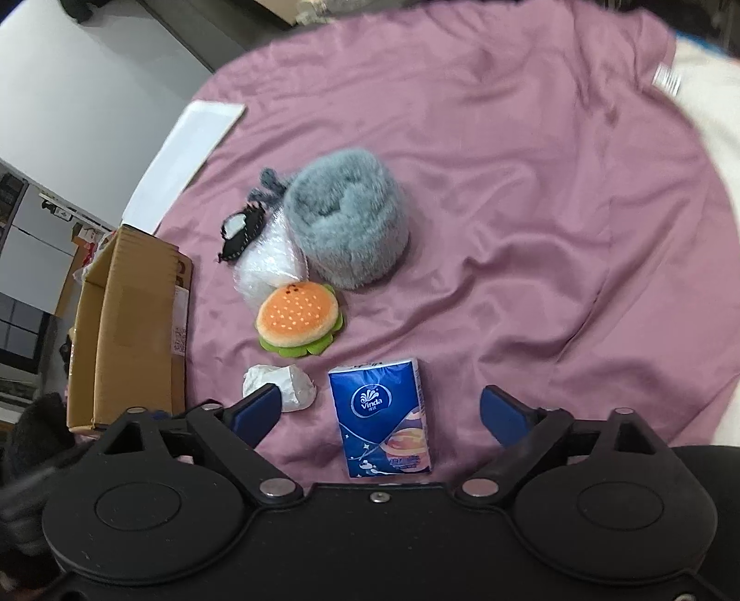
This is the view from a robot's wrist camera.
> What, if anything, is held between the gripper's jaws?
Nothing; the jaws are open
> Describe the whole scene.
A black gripper with two open jaws reaches over a shiny, wrinkled mauve cloth. On the cloth are a blue Vinda packet, a plush burger toy, a fluffy grey-blue roll, a crumpled white item and something in clear plastic wrap. An open cardboard box stands at the left, with a cluttered room behind it.
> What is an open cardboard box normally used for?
Storing or shipping things
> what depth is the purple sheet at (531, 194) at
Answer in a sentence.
It's 20.5 cm away.
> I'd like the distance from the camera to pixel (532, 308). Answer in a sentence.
Pixel (532, 308) sits about 17.9 cm away.
